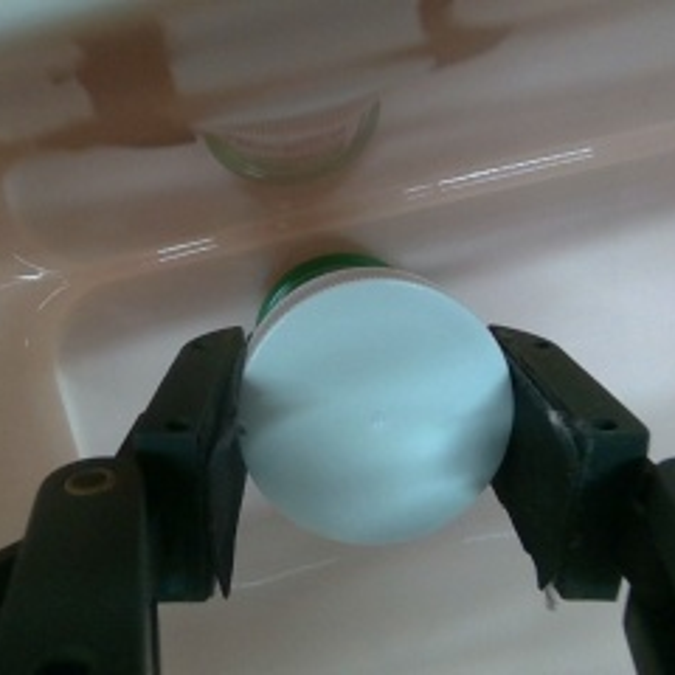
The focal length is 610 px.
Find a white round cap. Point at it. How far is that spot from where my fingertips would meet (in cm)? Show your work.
Where the fingertips would meet: pixel (358, 378), depth ~ 11.4 cm
White round cap: pixel (375, 389), depth ~ 8.8 cm
Ahead = object depth - fingertip depth = 8.8 - 11.4 = -2.6 cm
Right of the fingertips ~ 0.0 cm
Down from the fingertips ~ 0.0 cm
Straight-line distance = sqrt(ahead**2 + right**2 + down**2) = sqrt((-2.6)**2 + 0.0**2 + 0.0**2) = 2.6 cm
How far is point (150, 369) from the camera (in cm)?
14.7
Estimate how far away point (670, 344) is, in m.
0.147
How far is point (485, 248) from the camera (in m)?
0.143
